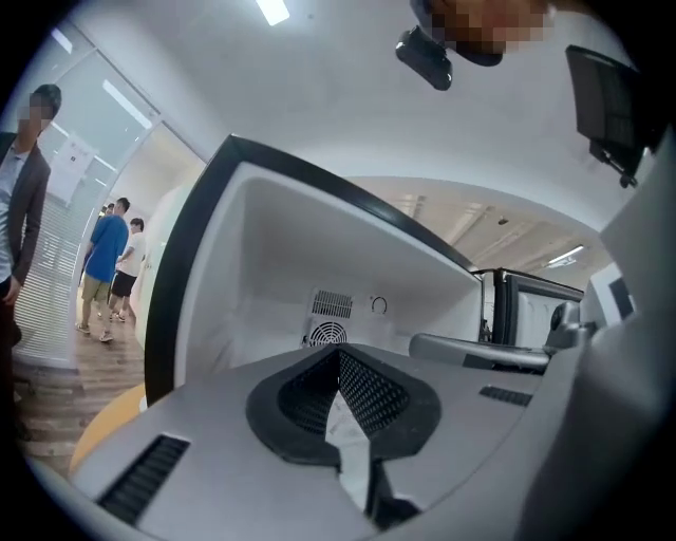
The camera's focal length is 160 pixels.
1. Camera-to-spot at (271, 215) range in centimeters?
12.5
2. I want the depth gap: how far behind the spot at (388, 406) is the spot at (434, 343) in centimeters?
3.7
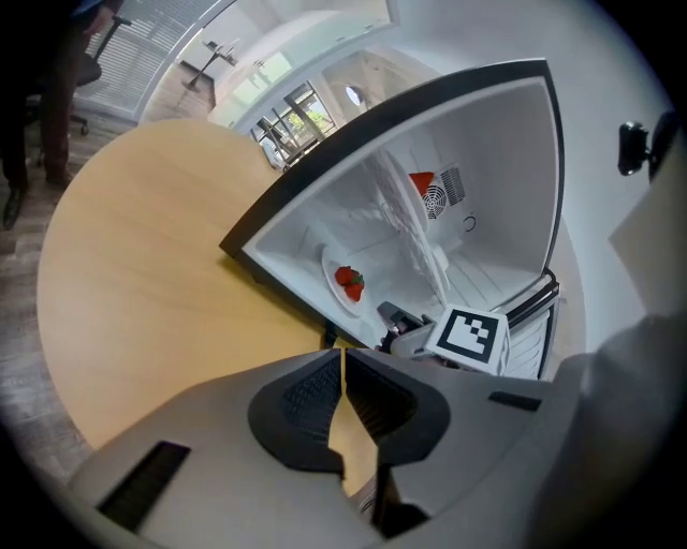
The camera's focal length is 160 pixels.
3. Camera-to-spot at (214, 175) range in centimeters?
20.1
4. I want the depth gap: how far behind the spot at (225, 184) is the spot at (464, 222) in centimeters?
15.9
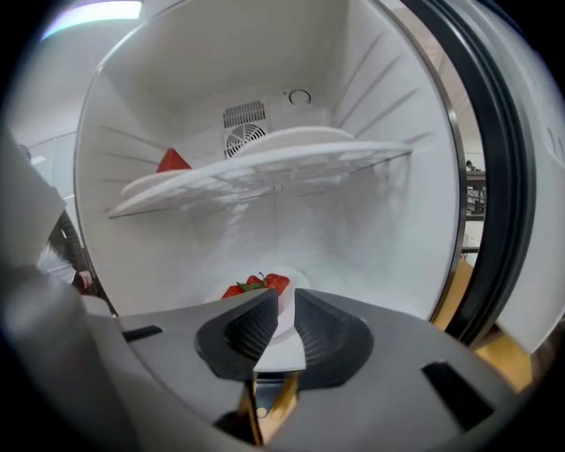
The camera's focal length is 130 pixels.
5. Camera-to-spot at (323, 299) range in centimeters?
8.1
6. I want the depth gap: how far behind the spot at (395, 148) is the spot at (369, 190) in centimeters?
7.6
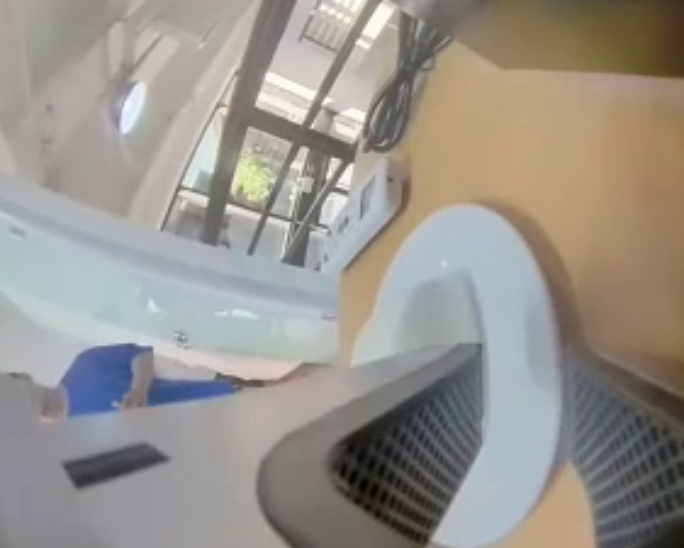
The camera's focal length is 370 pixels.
7. Camera-to-spot at (600, 130) range in centimeters?
10.4
8. I want the depth gap: how far behind the spot at (371, 415) is the spot at (363, 305) in centimeters?
21.9
